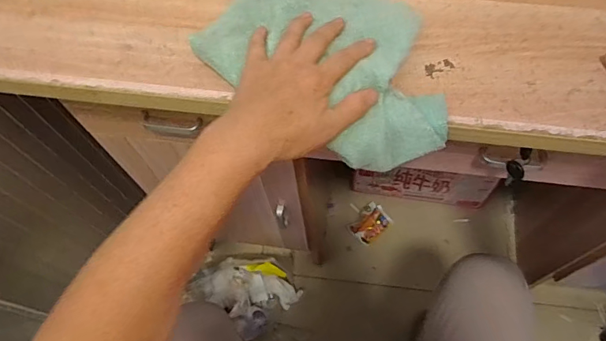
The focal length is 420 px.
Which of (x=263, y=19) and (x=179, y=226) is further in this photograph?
(x=263, y=19)

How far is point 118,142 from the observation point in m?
0.588

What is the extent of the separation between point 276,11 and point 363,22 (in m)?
0.086

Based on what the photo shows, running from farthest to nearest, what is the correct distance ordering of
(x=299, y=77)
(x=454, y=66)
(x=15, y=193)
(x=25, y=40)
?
1. (x=15, y=193)
2. (x=25, y=40)
3. (x=454, y=66)
4. (x=299, y=77)

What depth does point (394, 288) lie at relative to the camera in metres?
0.997

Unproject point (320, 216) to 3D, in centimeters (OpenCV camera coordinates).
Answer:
(5.0, 12.1, 110.3)

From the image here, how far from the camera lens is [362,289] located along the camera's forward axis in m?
1.012

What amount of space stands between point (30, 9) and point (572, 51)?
55.2cm

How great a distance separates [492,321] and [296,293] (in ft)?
1.765

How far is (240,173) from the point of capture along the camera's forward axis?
324mm

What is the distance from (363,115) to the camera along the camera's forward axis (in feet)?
1.180

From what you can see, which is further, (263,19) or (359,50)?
(263,19)

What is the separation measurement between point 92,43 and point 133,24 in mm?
44

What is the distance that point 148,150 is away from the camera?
0.603m

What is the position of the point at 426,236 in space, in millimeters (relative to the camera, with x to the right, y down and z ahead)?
(315, 169, 1045)

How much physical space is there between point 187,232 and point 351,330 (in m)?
0.769

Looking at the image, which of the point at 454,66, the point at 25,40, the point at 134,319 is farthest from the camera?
the point at 25,40

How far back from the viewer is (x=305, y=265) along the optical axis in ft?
3.407

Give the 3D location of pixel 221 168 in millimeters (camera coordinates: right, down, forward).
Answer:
(-59, -1, 318)

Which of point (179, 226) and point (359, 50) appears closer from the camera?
point (179, 226)

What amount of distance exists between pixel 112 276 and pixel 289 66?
211 millimetres

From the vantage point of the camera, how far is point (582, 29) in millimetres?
408

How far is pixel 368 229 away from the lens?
3.486 ft
